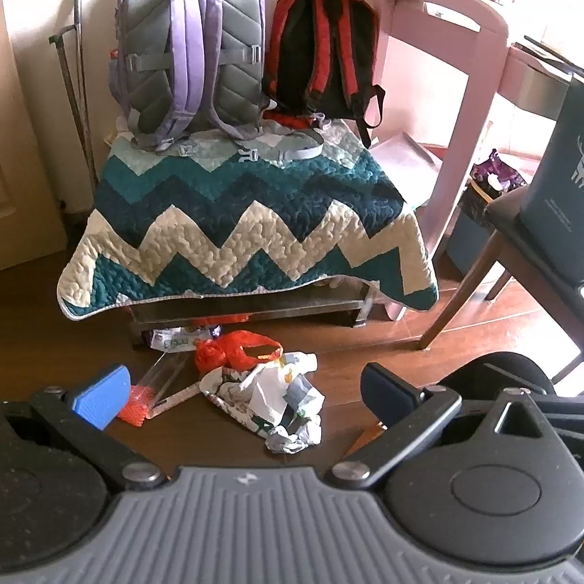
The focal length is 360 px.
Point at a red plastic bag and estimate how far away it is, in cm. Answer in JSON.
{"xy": [227, 350], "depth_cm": 81.6}
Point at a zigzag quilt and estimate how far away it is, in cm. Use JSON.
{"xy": [206, 222], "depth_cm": 59.0}
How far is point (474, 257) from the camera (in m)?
0.967
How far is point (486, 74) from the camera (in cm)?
42.7
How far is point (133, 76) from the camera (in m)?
0.655
